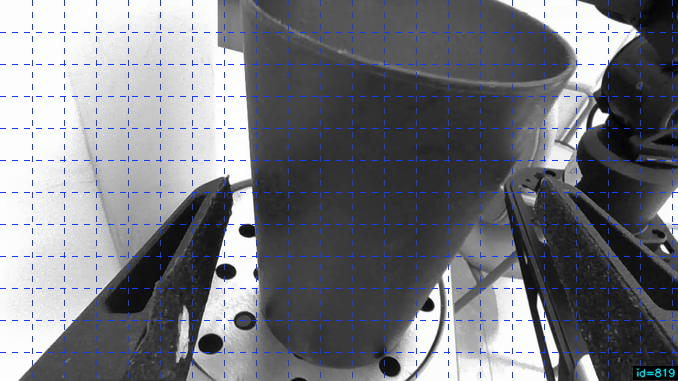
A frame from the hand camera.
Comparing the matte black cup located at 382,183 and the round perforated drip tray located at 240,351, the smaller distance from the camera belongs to the matte black cup.
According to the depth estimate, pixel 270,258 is 12.7 centimeters from the camera.
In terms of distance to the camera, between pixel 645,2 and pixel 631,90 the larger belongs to pixel 631,90.
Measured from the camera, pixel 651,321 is 7.3 centimeters away.
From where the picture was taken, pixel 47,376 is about 6.6 centimeters away.
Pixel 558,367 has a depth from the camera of 29.3 centimeters.
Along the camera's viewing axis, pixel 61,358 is 6.9 centimeters out.
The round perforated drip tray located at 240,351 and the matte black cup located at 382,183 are 9.6 centimeters apart.
